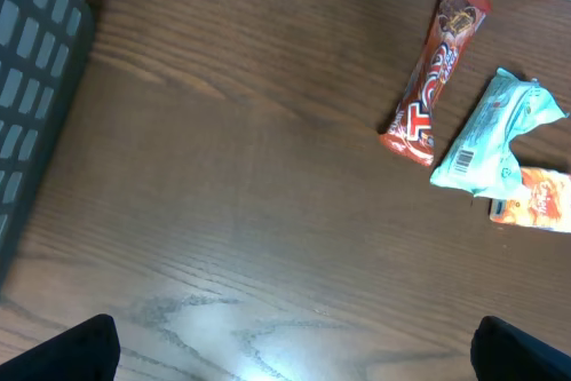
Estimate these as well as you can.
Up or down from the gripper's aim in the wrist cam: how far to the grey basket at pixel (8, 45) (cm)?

up by 6.1 centimetres

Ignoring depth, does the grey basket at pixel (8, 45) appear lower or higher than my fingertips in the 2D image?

higher

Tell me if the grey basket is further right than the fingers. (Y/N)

N

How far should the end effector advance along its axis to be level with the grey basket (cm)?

18.8 centimetres

